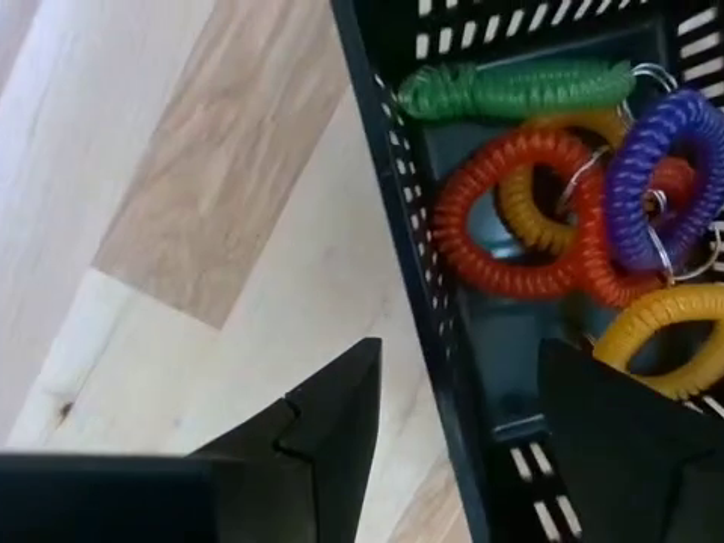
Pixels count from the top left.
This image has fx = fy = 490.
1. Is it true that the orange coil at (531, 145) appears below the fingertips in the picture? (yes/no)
no
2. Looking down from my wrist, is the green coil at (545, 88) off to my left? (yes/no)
no
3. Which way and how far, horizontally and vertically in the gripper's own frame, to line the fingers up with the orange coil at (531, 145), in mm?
right by 23 mm, then up by 40 mm
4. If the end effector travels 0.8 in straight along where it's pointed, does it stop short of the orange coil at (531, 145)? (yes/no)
yes
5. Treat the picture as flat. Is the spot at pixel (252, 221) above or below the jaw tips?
above
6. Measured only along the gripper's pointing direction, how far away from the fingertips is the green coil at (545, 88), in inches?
2.1 in
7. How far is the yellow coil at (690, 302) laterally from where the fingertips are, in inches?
right by 2.7 in
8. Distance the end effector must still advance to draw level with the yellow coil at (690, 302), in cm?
3.2 cm
